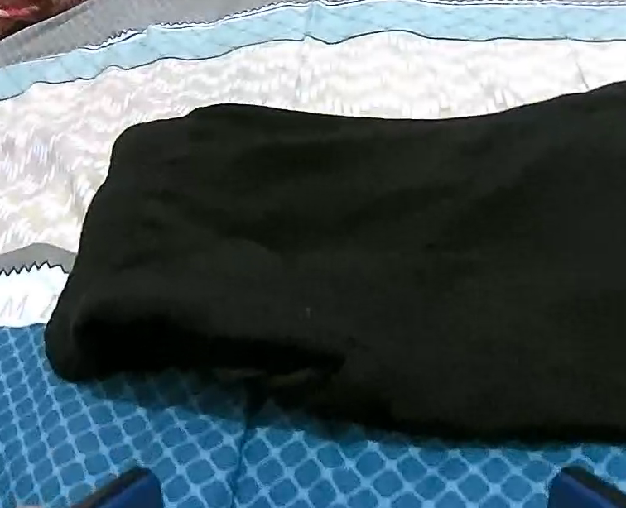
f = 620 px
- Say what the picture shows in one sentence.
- A folded dark cloth lies on a patterned bed cover with blue, white and grey sections, with the gripper's tips just visible at the bottom edge.
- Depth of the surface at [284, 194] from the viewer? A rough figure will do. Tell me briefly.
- Close to 309mm.
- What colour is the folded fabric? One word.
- Black
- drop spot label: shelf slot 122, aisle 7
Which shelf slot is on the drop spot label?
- Shelf slot 122
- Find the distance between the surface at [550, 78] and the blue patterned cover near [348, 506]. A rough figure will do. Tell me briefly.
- About 339mm, straight-line.
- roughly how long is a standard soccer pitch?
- A standard soccer pitch is roughly 105 metres long.
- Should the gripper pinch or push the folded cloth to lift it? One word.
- Pinch
